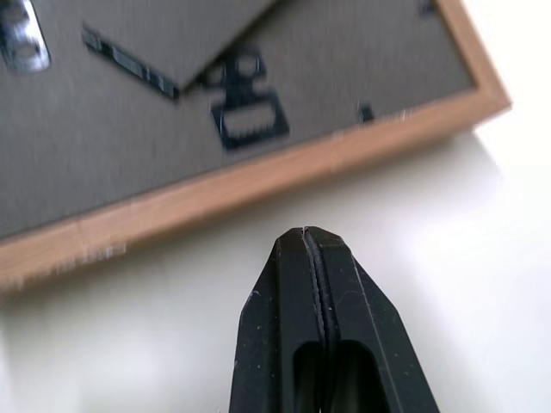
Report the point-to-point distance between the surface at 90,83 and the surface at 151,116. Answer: ~2.2 centimeters
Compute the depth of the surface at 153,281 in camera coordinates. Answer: ~11.7 centimeters
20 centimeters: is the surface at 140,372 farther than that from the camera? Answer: no
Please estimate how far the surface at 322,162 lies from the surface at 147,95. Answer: ~6.1 centimeters
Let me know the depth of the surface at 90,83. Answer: ~10.5 centimeters
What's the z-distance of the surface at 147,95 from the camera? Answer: ~10.7 centimeters
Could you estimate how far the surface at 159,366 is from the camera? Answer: ~10.9 centimeters
